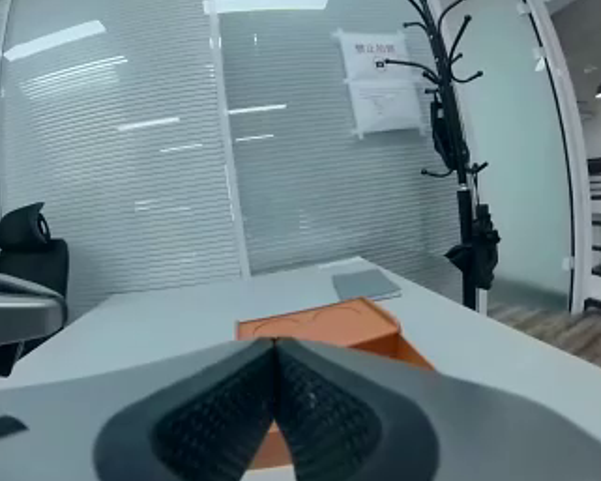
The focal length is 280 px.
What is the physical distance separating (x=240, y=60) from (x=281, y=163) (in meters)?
0.471

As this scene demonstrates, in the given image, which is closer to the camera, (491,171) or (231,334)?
(231,334)

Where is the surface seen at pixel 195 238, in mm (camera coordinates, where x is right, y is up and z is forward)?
(-403, 1, 1049)

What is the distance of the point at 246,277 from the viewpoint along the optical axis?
1.094m

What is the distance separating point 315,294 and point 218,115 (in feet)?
2.495

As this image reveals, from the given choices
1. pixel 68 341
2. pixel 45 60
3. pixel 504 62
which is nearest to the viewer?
pixel 68 341

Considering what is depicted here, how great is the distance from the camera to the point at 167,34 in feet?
2.999

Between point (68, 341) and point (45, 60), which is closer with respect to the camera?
point (68, 341)

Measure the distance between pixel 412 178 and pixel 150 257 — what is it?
1140 millimetres

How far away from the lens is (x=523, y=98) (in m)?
1.325

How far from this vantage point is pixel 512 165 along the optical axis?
136.1 cm

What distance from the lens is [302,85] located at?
1.050 metres

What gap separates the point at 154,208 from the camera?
1007 mm

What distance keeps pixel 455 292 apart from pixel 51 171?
1.906m

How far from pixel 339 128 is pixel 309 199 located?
12.67 inches

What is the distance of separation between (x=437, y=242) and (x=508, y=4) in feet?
5.530

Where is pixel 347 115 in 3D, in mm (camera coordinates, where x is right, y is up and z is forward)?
(203, 515, 1097)

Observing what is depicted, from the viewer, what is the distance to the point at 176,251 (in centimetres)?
104.3

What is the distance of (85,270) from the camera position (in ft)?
3.242

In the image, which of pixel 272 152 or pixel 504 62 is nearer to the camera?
pixel 272 152

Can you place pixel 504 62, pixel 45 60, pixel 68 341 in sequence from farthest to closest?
pixel 504 62 → pixel 45 60 → pixel 68 341

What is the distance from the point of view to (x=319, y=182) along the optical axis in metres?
1.116

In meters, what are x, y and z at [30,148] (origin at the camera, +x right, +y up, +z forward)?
(-1.171, 0.359, 0.875)
